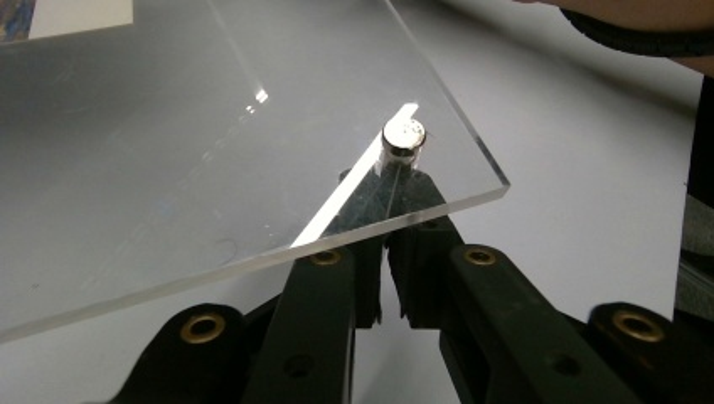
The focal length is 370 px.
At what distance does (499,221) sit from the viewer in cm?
15.1

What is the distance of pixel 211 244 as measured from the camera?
11.3cm

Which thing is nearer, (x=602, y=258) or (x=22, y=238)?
(x=22, y=238)

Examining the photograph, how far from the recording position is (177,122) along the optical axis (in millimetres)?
144

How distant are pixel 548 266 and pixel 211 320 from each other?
0.130m

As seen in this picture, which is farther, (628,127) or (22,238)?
(628,127)

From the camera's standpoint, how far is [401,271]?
0.288 feet

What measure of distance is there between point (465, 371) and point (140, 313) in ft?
0.288

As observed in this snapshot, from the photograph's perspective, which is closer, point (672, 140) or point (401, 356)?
point (401, 356)

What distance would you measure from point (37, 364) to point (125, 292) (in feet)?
0.079

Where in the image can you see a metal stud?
(401, 137)

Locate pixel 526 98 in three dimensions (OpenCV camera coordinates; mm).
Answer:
(99, -60, 210)

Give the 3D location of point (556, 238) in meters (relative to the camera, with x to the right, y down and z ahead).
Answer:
(0.085, 0.016, 0.153)

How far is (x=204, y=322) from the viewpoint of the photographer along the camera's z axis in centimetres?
6.1

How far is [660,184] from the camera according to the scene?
192mm

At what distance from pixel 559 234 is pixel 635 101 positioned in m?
0.151

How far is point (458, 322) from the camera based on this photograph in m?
0.073

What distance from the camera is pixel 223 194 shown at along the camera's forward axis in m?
0.116
